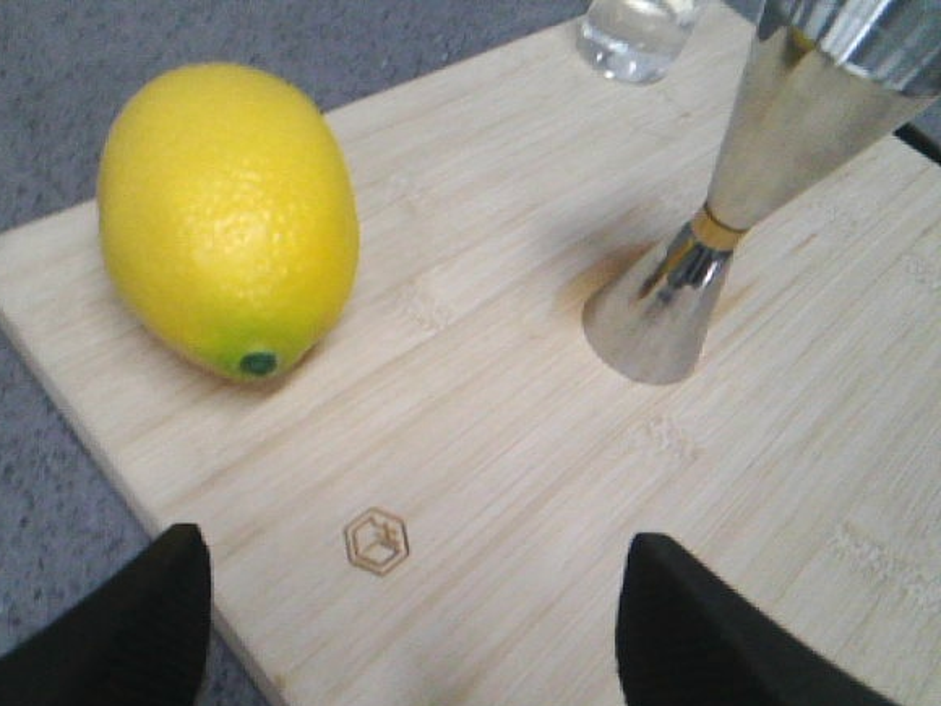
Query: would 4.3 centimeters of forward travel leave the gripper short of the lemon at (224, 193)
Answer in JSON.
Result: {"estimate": true}
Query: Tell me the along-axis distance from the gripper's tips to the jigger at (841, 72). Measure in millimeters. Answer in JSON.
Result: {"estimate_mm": 81}
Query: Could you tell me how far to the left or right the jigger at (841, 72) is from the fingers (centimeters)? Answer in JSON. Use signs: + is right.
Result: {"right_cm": 8.9}
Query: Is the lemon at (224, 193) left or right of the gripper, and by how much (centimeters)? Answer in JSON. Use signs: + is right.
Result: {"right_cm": -4.5}
